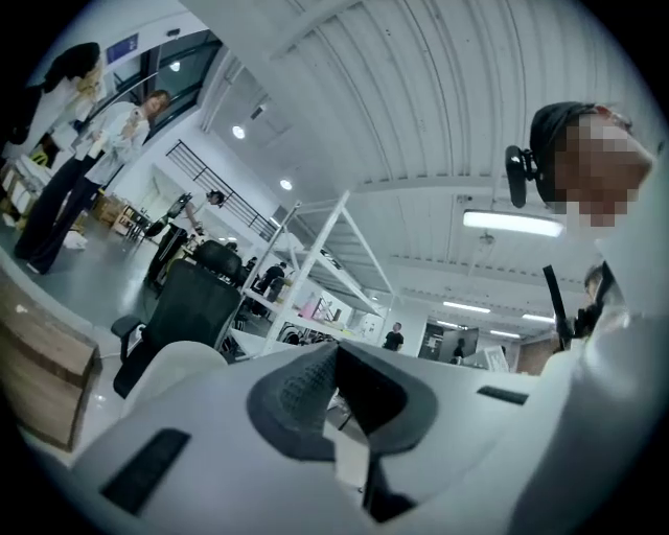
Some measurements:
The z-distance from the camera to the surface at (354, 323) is 8.5 ft.
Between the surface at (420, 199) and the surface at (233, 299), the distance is 7.7 ft.
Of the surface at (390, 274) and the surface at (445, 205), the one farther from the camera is the surface at (390, 274).
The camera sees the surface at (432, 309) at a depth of 15.8 ft.
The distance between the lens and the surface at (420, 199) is 6.1 ft.
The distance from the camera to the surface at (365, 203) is 7.7 ft.
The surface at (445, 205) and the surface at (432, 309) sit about 14.0 ft from each other.
